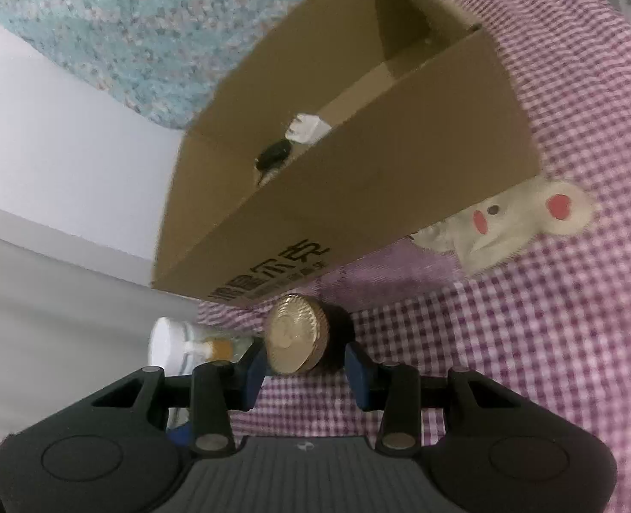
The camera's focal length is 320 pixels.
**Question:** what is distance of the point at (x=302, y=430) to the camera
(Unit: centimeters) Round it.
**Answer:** ~23 cm

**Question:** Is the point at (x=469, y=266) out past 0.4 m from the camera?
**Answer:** no

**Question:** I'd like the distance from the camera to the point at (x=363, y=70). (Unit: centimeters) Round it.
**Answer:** ~31 cm

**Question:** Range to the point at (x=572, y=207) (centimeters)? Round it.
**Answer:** ~14 cm

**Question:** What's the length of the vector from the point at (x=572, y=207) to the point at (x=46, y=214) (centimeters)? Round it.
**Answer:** ~102 cm

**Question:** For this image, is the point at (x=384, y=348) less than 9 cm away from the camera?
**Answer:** no

